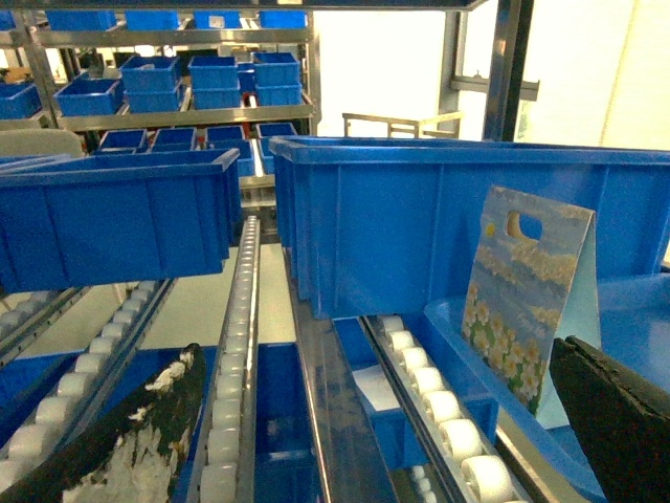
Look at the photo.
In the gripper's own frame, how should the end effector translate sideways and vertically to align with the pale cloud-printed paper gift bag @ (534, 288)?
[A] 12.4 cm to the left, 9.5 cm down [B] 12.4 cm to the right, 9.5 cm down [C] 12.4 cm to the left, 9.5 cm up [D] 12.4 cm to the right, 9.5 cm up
[B] 12.4 cm to the right, 9.5 cm down
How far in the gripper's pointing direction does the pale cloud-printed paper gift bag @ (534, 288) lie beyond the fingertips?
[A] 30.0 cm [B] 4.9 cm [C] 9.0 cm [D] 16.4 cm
[D] 16.4 cm
